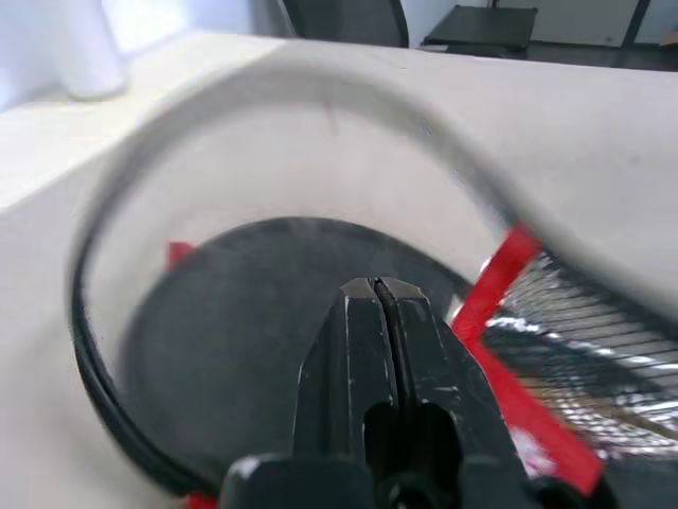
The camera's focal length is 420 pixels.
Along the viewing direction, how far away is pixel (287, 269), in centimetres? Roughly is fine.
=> 23 centimetres
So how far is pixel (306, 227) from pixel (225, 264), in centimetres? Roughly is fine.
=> 6 centimetres
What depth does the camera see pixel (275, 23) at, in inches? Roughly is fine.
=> 37 inches
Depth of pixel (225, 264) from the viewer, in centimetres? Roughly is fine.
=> 23 centimetres
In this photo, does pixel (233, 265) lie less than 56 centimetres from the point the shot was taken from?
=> yes
